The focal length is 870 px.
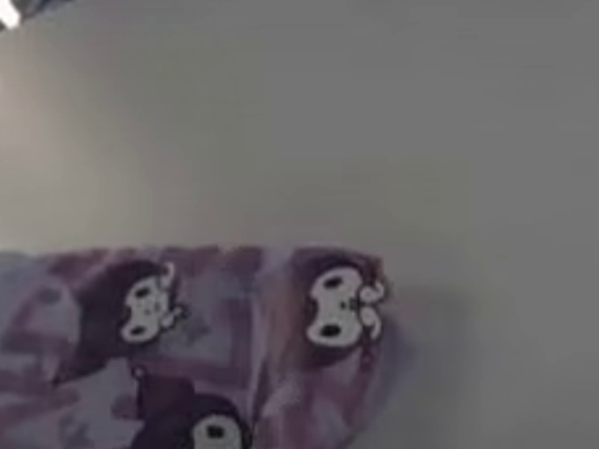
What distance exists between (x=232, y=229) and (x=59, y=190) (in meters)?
0.109

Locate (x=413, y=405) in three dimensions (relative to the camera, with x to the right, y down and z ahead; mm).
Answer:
(30, 47, 224)

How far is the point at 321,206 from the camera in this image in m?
0.298

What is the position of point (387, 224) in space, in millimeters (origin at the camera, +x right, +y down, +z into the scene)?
(27, 1, 277)

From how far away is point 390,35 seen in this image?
13.79 inches

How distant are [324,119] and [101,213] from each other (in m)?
0.099

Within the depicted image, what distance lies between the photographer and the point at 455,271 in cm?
25.0

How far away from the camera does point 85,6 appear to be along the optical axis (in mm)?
511

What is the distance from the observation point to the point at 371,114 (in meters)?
0.321

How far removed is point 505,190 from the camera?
264 millimetres

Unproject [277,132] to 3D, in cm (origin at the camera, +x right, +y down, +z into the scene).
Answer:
(-0.9, -3.4, 34.0)

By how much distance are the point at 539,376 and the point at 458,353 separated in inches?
0.94

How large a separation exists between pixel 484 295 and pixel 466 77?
0.328 feet

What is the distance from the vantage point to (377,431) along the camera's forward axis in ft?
0.735

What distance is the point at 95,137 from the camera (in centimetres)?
40.0

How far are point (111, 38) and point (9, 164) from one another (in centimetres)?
9.1

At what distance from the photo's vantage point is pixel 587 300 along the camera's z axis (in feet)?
0.730
